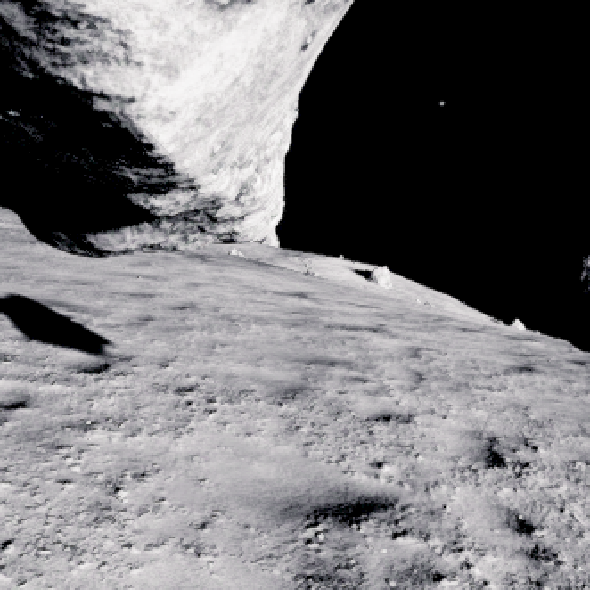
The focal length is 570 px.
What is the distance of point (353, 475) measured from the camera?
4.73 m

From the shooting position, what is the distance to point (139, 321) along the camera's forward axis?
8351 mm

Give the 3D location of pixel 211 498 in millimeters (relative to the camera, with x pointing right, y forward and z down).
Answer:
(-584, 3779, 1398)

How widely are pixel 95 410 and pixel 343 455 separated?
2214mm

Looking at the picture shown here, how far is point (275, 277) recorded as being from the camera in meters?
18.1

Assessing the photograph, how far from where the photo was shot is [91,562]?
9.23 ft

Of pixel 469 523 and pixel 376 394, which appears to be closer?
pixel 469 523

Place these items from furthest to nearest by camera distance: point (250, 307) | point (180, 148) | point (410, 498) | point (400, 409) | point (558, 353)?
point (558, 353) → point (250, 307) → point (400, 409) → point (410, 498) → point (180, 148)

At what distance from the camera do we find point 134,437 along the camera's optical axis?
14.5 feet

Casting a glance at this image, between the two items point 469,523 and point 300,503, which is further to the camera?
point 469,523

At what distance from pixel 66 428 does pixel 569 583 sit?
3652 mm

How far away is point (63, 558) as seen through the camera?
2777 mm

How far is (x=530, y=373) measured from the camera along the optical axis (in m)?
10.6

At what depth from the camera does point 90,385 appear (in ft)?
17.3

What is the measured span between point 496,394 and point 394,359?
62.5 inches

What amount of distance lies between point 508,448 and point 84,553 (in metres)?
4.81

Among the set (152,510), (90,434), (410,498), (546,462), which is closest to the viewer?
(152,510)

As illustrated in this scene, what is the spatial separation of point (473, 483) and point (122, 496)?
122 inches

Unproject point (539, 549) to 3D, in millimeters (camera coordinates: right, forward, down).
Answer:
(1677, 4240, 1813)

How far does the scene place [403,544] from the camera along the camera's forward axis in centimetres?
383

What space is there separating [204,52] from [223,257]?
73.2 feet

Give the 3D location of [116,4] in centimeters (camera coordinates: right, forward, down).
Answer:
(-19, 60, -31)

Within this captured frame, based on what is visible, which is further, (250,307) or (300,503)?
(250,307)
